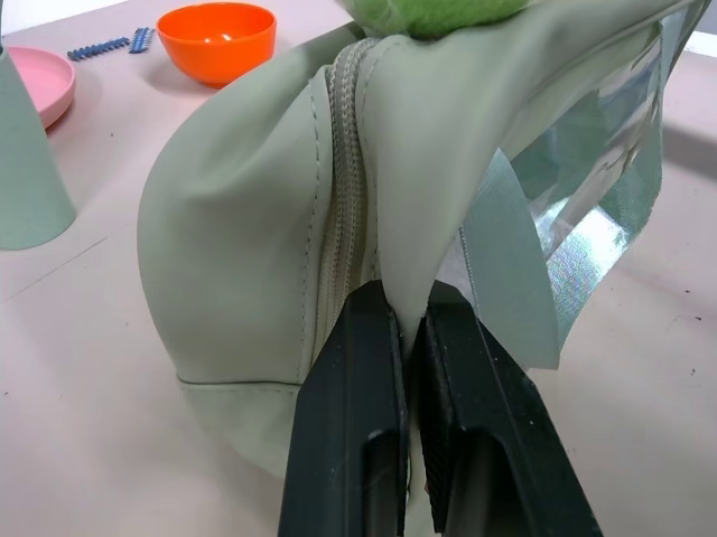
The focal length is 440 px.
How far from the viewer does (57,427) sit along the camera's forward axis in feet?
0.65

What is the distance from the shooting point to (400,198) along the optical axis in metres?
0.08

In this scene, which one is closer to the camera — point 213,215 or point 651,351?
point 213,215

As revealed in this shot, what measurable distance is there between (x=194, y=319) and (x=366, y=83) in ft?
0.24

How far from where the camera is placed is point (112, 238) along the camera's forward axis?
0.952 feet

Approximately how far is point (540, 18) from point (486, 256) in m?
0.05

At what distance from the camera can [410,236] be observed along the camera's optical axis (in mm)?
79

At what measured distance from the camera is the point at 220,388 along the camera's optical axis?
0.412 feet

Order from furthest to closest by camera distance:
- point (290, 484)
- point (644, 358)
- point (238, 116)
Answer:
1. point (644, 358)
2. point (238, 116)
3. point (290, 484)

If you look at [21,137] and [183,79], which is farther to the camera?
[183,79]

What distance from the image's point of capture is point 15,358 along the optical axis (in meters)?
0.23

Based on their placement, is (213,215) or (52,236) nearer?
(213,215)

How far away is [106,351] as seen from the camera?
9.00 inches

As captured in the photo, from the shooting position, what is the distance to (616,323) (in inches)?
9.94

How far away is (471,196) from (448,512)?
5.3cm

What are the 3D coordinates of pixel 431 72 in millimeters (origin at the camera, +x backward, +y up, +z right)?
(-84, 38, 14)

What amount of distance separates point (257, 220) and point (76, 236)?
0.815ft

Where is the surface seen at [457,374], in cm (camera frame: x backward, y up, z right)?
(-6.4, -1.5, 1.4)

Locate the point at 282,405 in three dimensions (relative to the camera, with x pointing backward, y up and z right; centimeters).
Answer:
(-12.1, -3.7, -2.1)

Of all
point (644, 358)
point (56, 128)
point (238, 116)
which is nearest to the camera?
point (238, 116)

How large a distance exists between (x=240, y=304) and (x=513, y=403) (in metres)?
0.07

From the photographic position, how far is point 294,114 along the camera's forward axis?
94 mm
